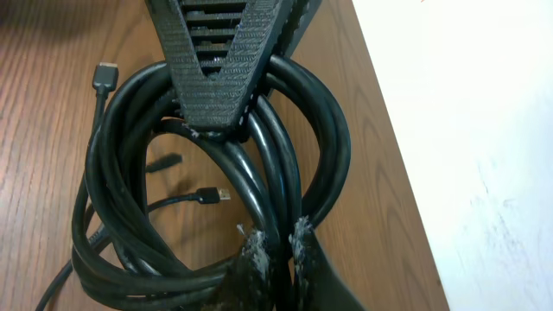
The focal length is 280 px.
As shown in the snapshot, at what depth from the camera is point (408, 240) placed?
0.562 metres

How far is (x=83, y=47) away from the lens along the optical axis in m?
0.345

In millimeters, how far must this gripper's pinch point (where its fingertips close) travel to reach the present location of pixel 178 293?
36

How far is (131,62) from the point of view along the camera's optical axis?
0.373 m

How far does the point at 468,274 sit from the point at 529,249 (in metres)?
0.112

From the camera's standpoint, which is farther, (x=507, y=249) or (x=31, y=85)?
(x=507, y=249)

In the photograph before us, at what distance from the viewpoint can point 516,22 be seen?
1.674ft

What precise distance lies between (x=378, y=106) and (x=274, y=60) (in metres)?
0.657

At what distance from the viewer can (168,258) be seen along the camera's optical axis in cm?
10.8

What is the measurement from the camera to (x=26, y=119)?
0.939 ft

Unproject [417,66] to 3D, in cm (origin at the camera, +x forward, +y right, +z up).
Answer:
(65.6, 33.9, 20.5)

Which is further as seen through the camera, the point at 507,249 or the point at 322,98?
the point at 507,249

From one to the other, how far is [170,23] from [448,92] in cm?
65.7

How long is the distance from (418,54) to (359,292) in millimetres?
542

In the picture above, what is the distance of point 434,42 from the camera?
0.628 metres

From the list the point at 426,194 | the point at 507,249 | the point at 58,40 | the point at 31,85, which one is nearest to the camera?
the point at 31,85

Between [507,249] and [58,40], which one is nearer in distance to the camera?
[58,40]

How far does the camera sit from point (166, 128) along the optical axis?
101mm

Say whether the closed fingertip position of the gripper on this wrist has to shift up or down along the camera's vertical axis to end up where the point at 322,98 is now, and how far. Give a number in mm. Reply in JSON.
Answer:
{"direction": "up", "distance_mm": 53}

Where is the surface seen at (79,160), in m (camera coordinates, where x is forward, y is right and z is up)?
(0.299, -0.209, -0.007)

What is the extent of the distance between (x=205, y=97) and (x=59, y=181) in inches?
11.16

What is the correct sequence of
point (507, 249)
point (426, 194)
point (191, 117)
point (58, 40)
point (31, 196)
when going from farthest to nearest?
1. point (426, 194)
2. point (507, 249)
3. point (58, 40)
4. point (31, 196)
5. point (191, 117)

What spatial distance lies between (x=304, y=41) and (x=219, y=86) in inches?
23.09

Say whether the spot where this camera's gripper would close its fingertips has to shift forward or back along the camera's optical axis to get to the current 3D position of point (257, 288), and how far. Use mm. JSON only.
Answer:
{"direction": "back", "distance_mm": 28}

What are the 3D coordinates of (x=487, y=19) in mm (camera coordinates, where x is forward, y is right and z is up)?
(546, 421, 265)

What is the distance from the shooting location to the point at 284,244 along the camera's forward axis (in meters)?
0.090

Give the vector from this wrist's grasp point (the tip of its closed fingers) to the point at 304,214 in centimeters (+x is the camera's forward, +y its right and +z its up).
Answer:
(0.3, 1.1, 1.4)
